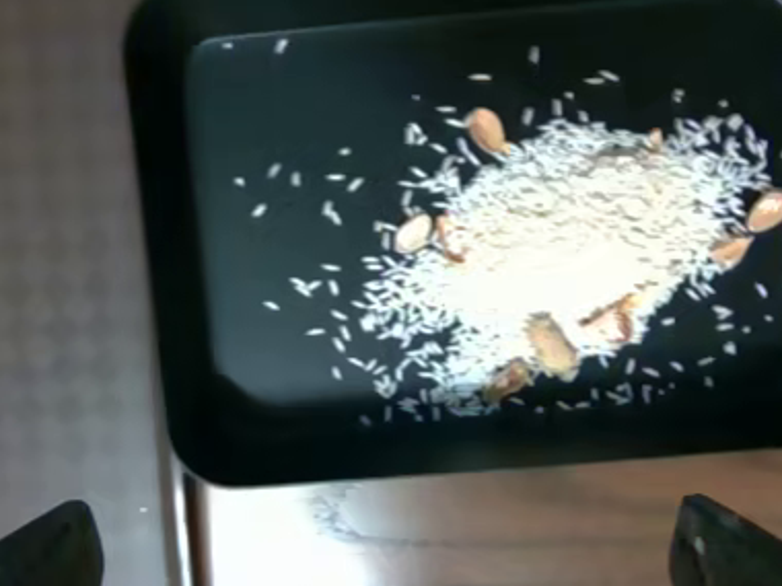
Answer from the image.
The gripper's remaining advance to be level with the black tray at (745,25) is 22.1 centimetres.
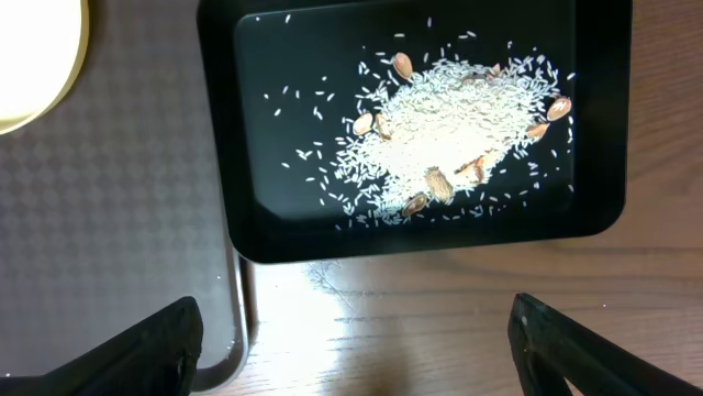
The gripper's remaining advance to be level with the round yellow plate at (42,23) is 21.0 centimetres.
